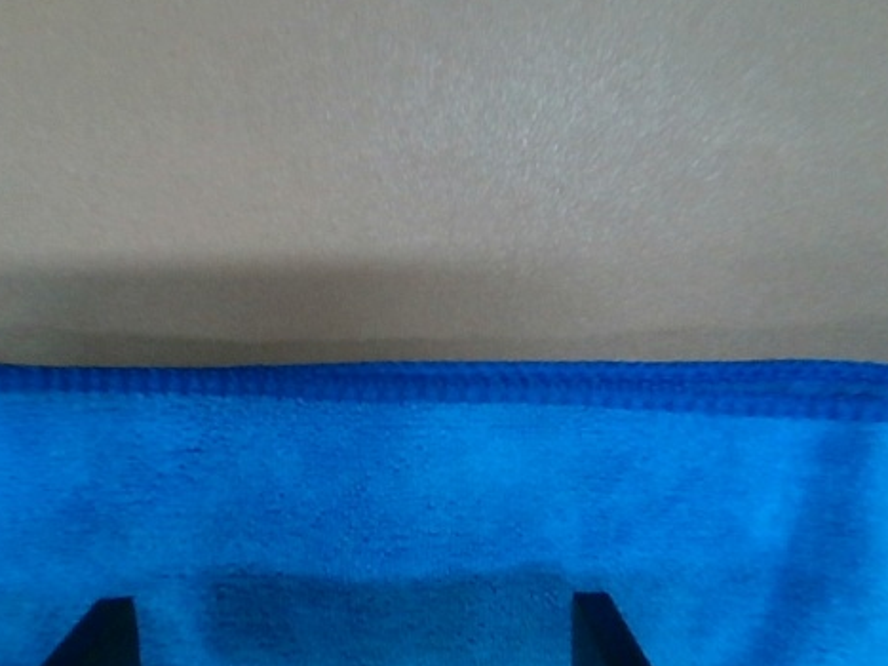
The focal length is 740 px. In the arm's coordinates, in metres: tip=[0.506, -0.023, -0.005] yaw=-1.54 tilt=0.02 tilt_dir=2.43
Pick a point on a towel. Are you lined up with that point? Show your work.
Towel: at (400, 484)
Spot straight below the gripper: (355, 609)
Gap right in the picture ≈ 0.010 m
Gap up in the picture ≈ 0.030 m
Picture right, in the arm's axes = (cos(yaw), sin(yaw)) = (cos(-1.54), sin(-1.54)) = (0.031, -1.000)
Picture up, in the arm's axes = (-sin(yaw), cos(yaw)) = (1.000, 0.031)
Move = gap right × picture right + gap up × picture up = 0.010 × (0.031, -1.000) + 0.030 × (1.000, 0.031) = (0.030, -0.009) m
Goal = tip + move = (0.506, -0.023) + (0.030, -0.009) = (0.536, -0.032) m
Length of the move = √(0.030² + (-0.009)²) = 0.031 m
Lined up (within 0.02 m)? 0.031 ≥ 0.02, so no
